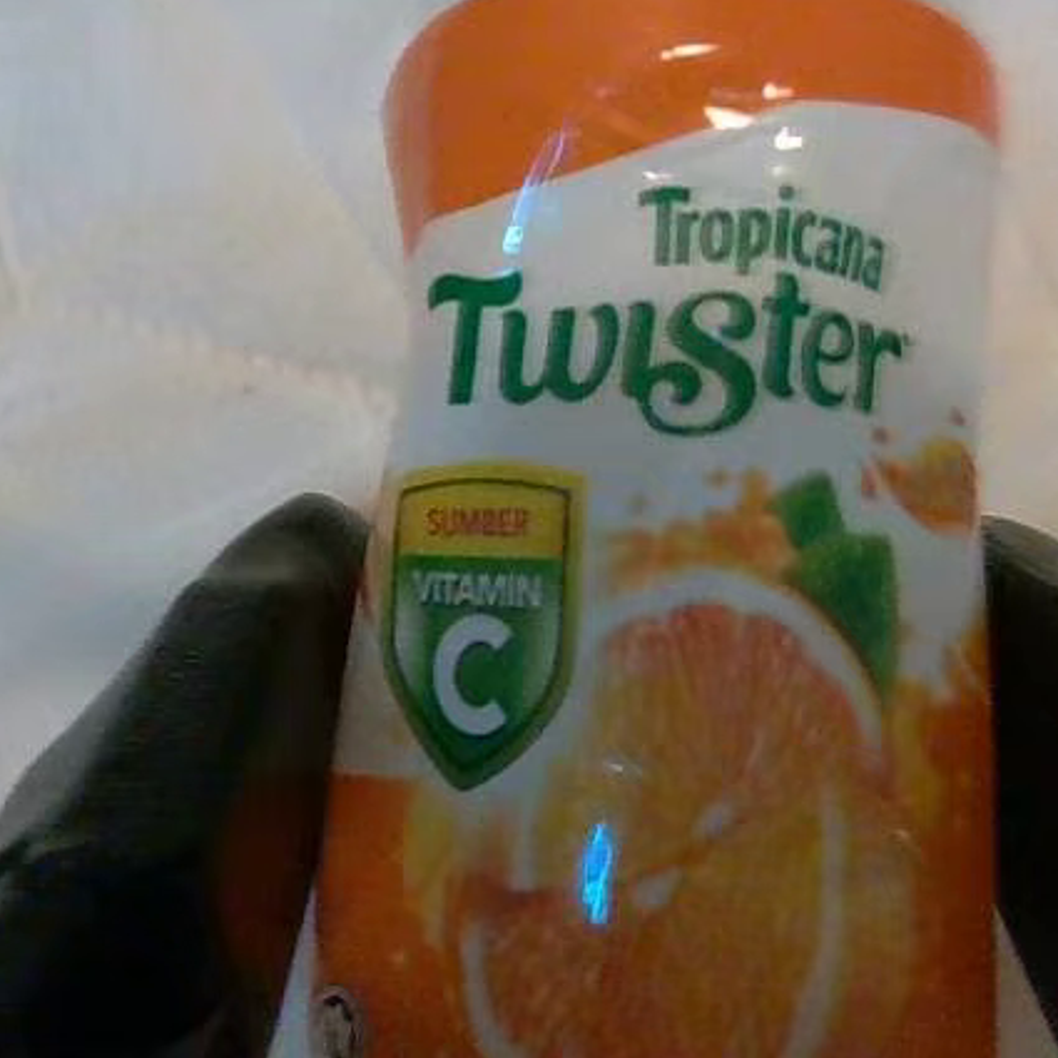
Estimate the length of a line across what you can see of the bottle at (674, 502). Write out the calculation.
Actual span ≈ 4.6 cm
Opposite edges: (379, 502), (977, 502)
Span in the image = 977 − 379 = 598 px
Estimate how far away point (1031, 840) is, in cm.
7.6
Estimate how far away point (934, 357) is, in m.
0.076
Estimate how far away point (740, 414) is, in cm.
7.0
